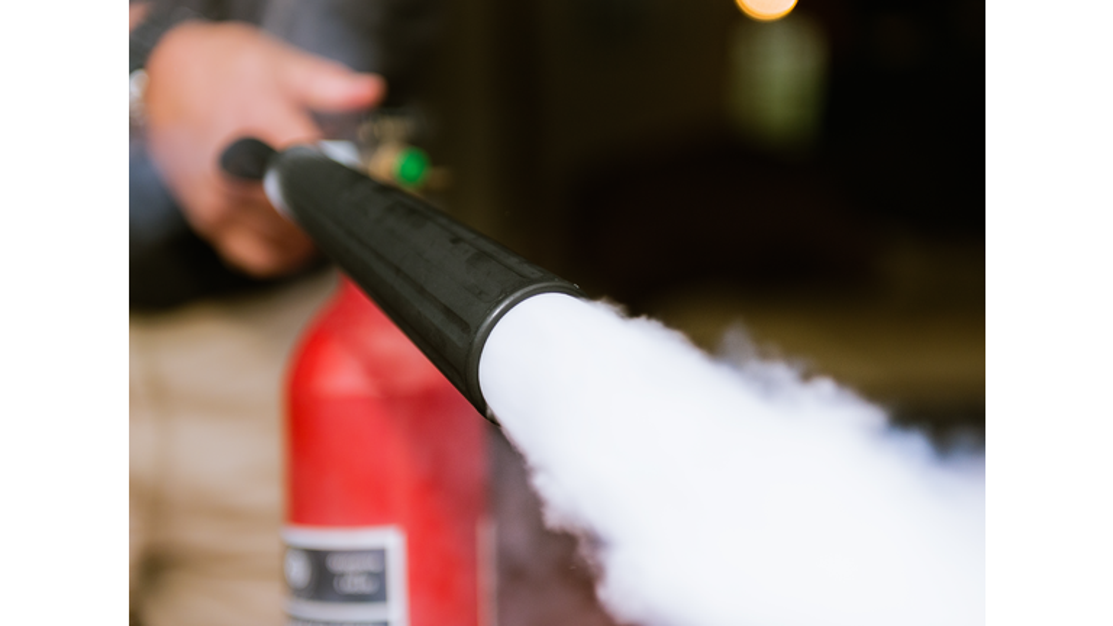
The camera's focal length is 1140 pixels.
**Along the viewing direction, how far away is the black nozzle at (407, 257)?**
approx. 51.4 cm

